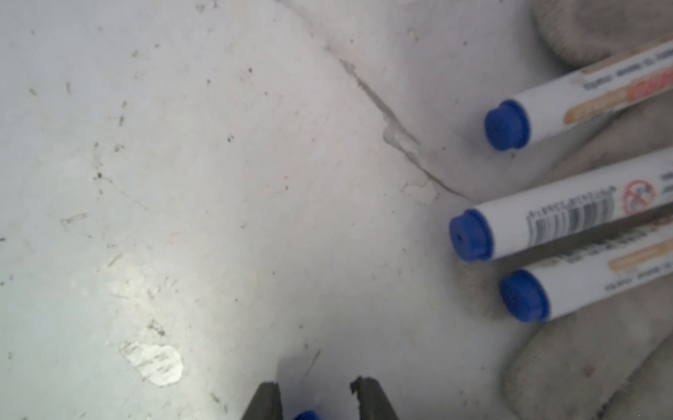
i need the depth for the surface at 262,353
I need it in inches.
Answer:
3.9 in.
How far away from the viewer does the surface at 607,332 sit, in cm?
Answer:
10.6 cm.
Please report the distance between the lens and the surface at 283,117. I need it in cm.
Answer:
9.7 cm.
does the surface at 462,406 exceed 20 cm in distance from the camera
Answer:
No.
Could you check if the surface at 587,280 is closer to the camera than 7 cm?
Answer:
No.
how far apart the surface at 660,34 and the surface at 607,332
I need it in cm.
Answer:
8.7 cm.
